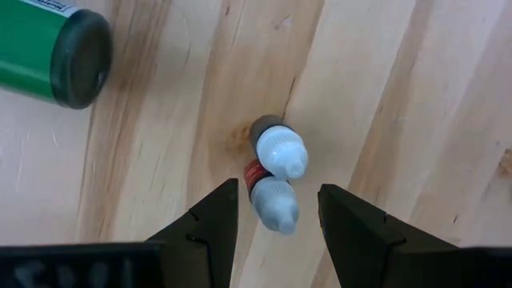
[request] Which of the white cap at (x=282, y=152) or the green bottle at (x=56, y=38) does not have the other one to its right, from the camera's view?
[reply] the white cap
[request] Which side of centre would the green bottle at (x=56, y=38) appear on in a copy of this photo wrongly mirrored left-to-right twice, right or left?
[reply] left
